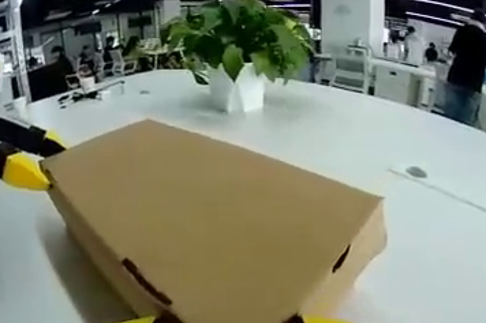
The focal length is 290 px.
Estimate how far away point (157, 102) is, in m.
0.86
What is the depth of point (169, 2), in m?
5.53
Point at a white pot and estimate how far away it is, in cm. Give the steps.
Pixel: (242, 96)
Endpoints: (210, 93), (264, 85)
Size in pixels = sqrt((264 - 210)^2 + (93 - 85)^2) = 55 px
Real size ≈ 13.9 cm
Distance = focal length * real size / size in pixels = 290 * 13.9 / 55 = 73.3 cm
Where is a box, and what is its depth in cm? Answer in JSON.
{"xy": [220, 239], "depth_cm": 14.7}
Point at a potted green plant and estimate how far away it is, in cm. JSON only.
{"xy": [239, 42], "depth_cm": 56.9}
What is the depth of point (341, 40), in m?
4.48
